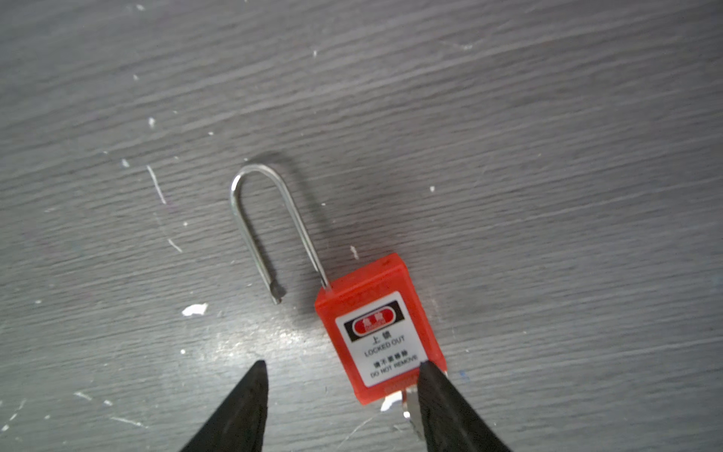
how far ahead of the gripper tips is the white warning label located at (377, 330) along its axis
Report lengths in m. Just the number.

0.010

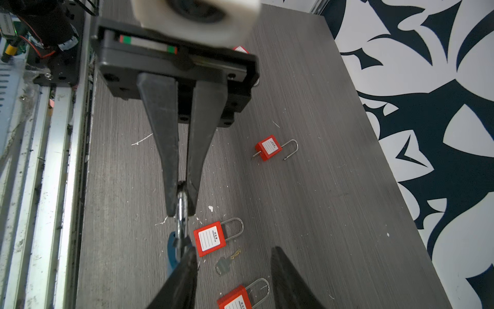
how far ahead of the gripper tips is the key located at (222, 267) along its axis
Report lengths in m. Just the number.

0.119

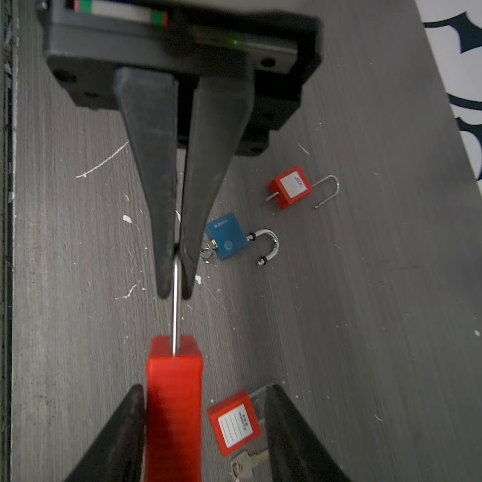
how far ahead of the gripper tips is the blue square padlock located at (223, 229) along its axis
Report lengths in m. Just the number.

0.235

